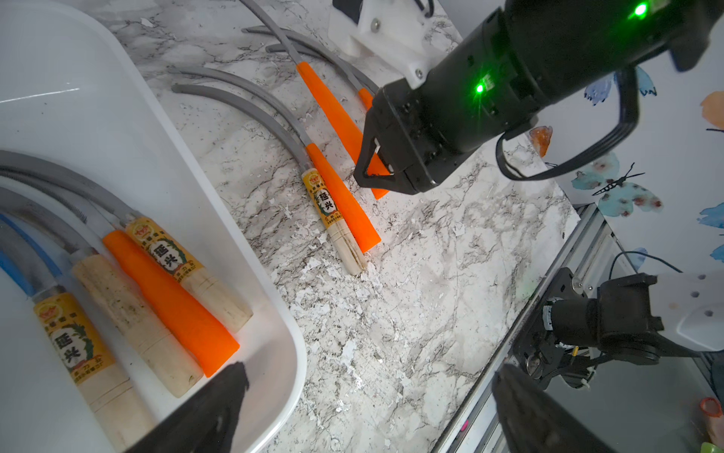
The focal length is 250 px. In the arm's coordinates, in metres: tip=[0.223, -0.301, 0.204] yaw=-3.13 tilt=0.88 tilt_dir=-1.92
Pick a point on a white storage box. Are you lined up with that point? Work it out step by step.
White storage box: pixel (117, 129)
Where the gripper would land if lowered vertically: (305, 348)
Offset right in the picture ≈ -0.185 m
Offset up in the picture ≈ 0.186 m
Picture right, in the arm's axes = (cos(yaw), sin(yaw)) = (cos(-3.13), sin(-3.13)) = (-1.000, -0.012)
Picture up, in the arm's axes = (-sin(yaw), cos(yaw)) = (0.012, -1.000)
Move = offset right * picture right + offset up * picture up = -0.185 * (-1.000, -0.012) + 0.186 * (0.012, -1.000) = (0.187, -0.184) m
Goal = tip + move = (0.223, -0.301) + (0.187, -0.184) = (0.410, -0.485) m
Distance to move = sqrt(0.187^2 + (-0.184)^2) = 0.262 m
Lined up (within 0.02 m)? 0.262 >= 0.02, so no
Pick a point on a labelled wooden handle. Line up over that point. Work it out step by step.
Labelled wooden handle: pixel (332, 219)
Where the gripper would land if lowered vertically: (305, 348)
Offset right in the picture ≈ 0.031 m
Offset up in the picture ≈ 0.124 m
Picture right, in the arm's axes = (cos(yaw), sin(yaw)) = (cos(-3.13), sin(-3.13)) = (-1.000, -0.012)
Picture up, in the arm's axes = (-sin(yaw), cos(yaw)) = (0.012, -1.000)
Move = offset right * picture right + offset up * picture up = 0.031 * (-1.000, -0.012) + 0.124 * (0.012, -1.000) = (-0.030, -0.124) m
Goal = tip + move = (0.223, -0.301) + (-0.030, -0.124) = (0.193, -0.425) m
Distance to move = sqrt((-0.030)^2 + (-0.124)^2) = 0.128 m
Lined up before the move (within 0.02 m)? 0.128 >= 0.02, so no
